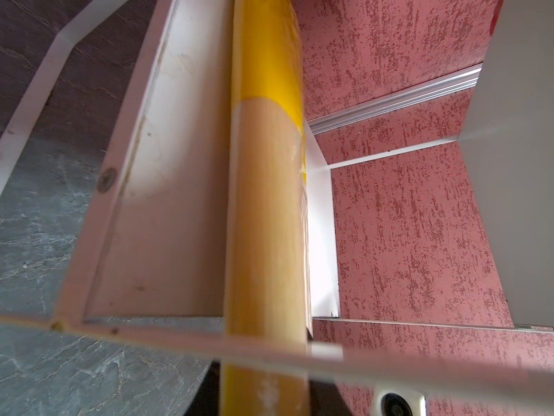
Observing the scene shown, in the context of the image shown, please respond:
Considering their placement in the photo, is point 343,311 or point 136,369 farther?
point 343,311

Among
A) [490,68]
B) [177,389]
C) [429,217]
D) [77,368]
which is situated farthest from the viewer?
[429,217]

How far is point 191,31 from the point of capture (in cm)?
10.2

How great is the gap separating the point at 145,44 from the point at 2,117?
0.156 meters

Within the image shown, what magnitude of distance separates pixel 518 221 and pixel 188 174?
0.827 ft

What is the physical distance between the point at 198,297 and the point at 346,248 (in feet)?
2.094

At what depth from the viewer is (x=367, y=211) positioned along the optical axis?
0.663 metres

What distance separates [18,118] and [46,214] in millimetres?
68

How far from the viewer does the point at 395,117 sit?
0.657m

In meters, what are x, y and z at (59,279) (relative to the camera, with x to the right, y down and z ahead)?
(-0.168, 0.052, 0.172)

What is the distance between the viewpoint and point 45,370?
0.159m

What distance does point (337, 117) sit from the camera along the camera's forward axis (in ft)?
2.287

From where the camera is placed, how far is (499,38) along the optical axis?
0.597 ft

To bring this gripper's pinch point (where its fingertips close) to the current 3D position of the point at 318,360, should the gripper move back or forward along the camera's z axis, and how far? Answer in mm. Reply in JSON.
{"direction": "back", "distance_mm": 58}

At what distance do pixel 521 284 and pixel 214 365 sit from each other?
0.858 ft

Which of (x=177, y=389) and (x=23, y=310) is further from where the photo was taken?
(x=177, y=389)

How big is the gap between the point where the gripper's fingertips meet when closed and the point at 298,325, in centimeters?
3.6

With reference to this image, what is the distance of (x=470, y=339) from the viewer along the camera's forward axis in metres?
0.547

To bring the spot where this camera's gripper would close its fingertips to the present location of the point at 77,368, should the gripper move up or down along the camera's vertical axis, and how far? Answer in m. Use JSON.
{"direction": "down", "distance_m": 0.067}

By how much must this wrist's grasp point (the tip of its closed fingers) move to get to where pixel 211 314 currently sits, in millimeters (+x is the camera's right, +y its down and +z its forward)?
(-22, -11, -6)

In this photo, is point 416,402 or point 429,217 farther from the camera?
point 429,217

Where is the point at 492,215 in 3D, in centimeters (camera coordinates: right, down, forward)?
(21.2, 0.7, 23.9)

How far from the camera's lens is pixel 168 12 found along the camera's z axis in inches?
3.64

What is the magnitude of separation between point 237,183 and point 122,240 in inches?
1.44

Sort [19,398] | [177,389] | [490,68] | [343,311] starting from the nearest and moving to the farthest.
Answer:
[19,398], [490,68], [177,389], [343,311]

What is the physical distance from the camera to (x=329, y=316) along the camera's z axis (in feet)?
0.818

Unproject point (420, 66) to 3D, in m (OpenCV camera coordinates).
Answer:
(0.325, -0.300, 0.540)
